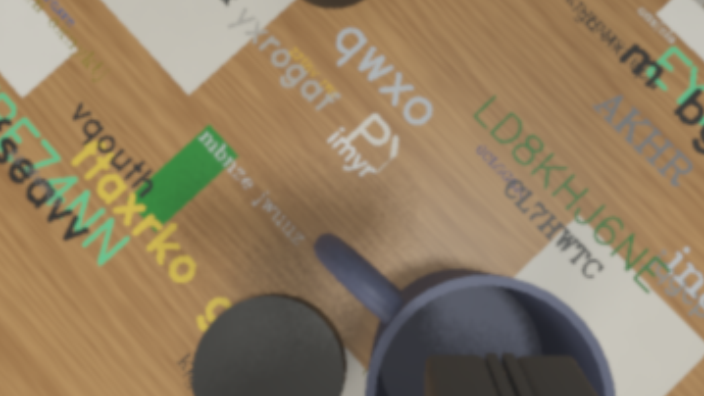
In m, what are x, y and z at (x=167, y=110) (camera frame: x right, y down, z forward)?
(-0.082, -0.039, 0.320)

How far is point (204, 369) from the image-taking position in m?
0.291

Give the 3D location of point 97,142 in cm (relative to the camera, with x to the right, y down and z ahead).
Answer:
(-11.3, -2.5, 32.1)

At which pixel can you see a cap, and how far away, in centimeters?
(269, 373), 28.9 centimeters

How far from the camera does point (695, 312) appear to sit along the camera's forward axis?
301 mm

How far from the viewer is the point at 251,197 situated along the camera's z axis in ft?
1.034

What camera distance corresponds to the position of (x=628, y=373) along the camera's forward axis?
0.301 m

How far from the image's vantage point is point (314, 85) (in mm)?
317

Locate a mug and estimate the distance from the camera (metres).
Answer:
[450,332], 0.302 metres

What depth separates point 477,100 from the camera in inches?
12.32

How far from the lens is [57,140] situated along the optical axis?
32.2 centimetres

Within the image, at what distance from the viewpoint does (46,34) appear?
1.069 feet
